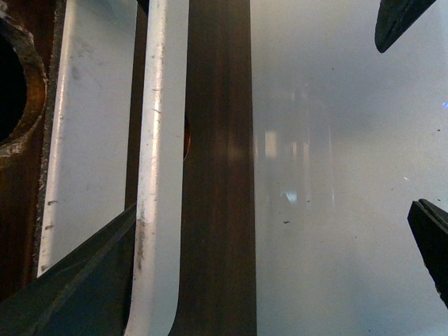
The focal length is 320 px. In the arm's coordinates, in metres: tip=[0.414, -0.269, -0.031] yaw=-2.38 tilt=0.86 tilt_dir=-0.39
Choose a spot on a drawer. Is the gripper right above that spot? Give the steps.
Drawer: pixel (96, 155)
Spot straight below the gripper: (346, 220)
Gap right in the picture ≈ -0.054 m
Gap up in the picture ≈ 0.016 m
Picture right, in the arm's axes = (cos(yaw), sin(yaw)) = (cos(-2.38), sin(-2.38)) = (-0.724, -0.690)
Picture up, in the arm's axes = (-sin(yaw), cos(yaw)) = (0.690, -0.724)
Move = gap right × picture right + gap up × picture up = -0.054 × (-0.724, -0.690) + 0.016 × (0.690, -0.724) = (0.050, 0.026) m
Goal = tip + move = (0.414, -0.269) + (0.050, 0.026) = (0.464, -0.243) m
Length of the move = √(0.050² + 0.026²) = 0.056 m
Lined up (within 0.02 m)? 0.056 ≥ 0.02, so no
